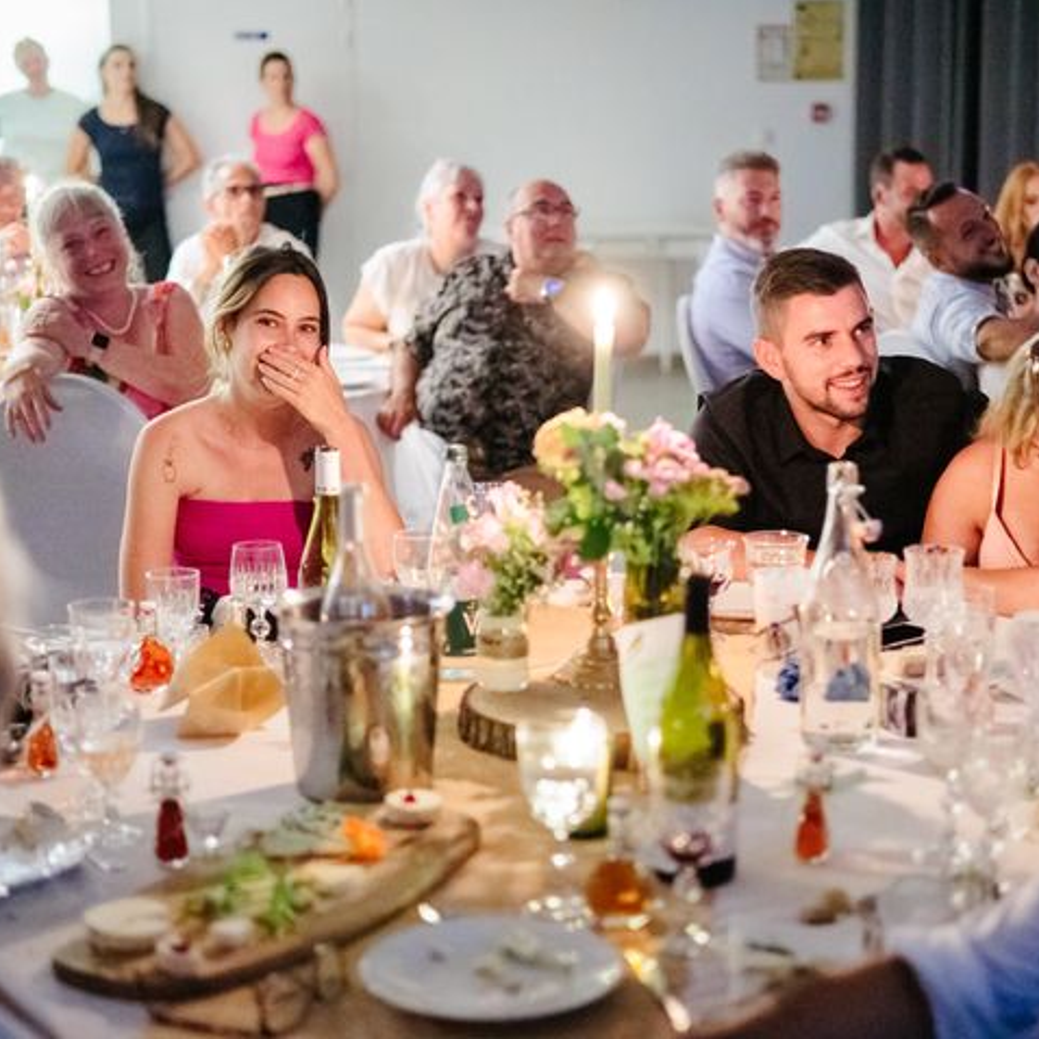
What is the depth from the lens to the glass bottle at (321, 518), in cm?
260.7
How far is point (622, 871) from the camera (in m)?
1.620
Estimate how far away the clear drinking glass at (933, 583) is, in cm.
245.1
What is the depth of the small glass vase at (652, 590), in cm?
203.9
